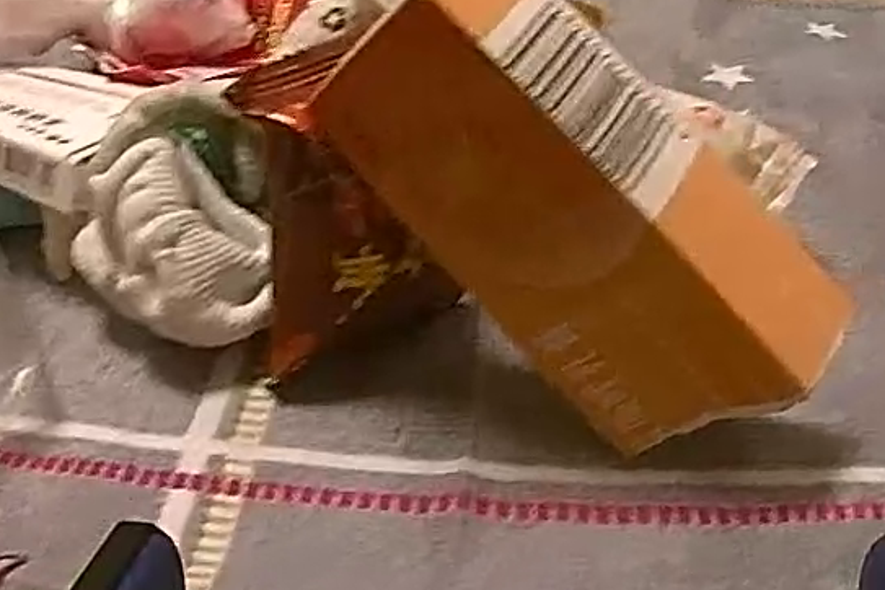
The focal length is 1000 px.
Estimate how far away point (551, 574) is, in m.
0.182
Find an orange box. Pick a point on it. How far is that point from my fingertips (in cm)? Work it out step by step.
Where the fingertips would meet: pixel (527, 538), depth ~ 12.9 cm
Orange box: pixel (488, 113), depth ~ 16.7 cm
Forward = object depth - fingertip depth = 16.7 - 12.9 = 3.8 cm
Right of the fingertips ~ -0.6 cm
Down from the fingertips ~ -6.2 cm
Total distance = sqrt(forward**2 + right**2 + down**2) = sqrt(3.8**2 + (-0.6)**2 + (-6.2)**2) = 7.3 cm
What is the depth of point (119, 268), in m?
0.215
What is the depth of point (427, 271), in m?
0.213
